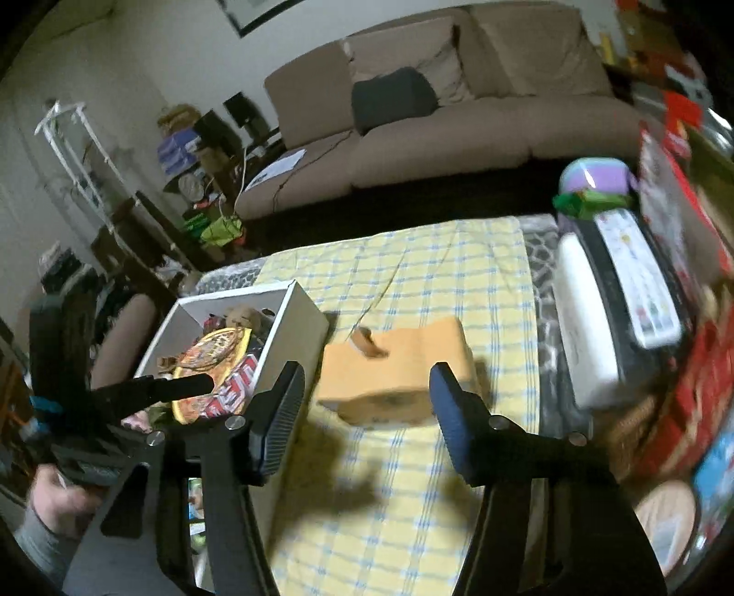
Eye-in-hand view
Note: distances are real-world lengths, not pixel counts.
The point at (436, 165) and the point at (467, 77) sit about 0.61 m from each other.
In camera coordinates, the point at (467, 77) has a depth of 0.92 m.
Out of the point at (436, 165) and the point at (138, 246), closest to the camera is the point at (436, 165).
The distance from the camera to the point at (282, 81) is 1.21 m.
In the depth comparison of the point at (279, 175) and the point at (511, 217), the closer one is the point at (511, 217).
